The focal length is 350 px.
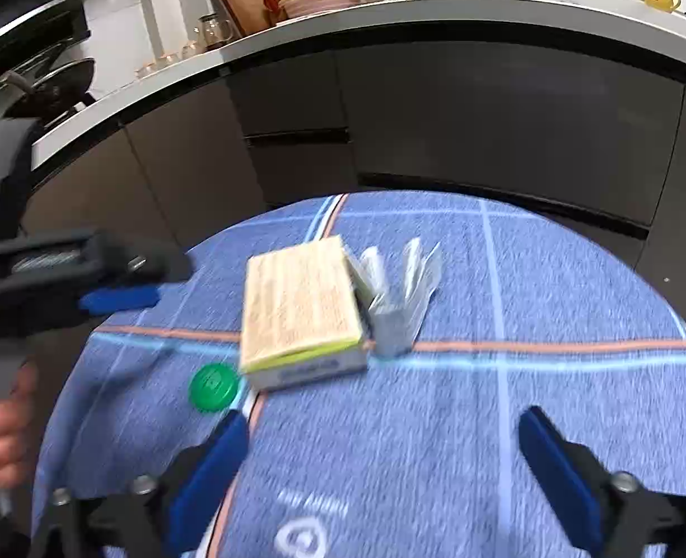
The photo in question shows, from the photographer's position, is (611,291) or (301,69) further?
(301,69)

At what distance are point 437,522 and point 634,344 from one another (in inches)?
6.72

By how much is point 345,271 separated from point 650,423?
0.22 meters

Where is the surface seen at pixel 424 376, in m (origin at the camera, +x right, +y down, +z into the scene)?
(0.048, 0.057, 0.193)

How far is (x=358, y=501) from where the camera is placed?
146 mm

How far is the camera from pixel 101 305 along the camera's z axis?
0.18 metres

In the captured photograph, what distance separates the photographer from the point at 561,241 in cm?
25.1

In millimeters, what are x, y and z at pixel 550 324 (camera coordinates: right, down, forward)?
(136, 28, 196)

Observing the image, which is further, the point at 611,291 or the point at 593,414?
the point at 611,291

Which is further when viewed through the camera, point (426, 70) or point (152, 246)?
point (426, 70)

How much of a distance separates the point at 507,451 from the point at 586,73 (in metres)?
0.59

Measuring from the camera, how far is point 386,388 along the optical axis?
0.633ft

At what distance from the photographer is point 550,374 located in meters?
0.17

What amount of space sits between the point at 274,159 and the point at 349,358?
85.1 centimetres

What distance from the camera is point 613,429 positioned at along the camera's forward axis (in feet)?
0.43

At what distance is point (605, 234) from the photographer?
1.813 ft

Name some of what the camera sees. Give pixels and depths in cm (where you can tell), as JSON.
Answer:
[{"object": "box", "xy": [301, 306], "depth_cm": 21.1}, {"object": "cluttered counter", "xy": [441, 15]}]

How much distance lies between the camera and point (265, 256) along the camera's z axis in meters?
0.26
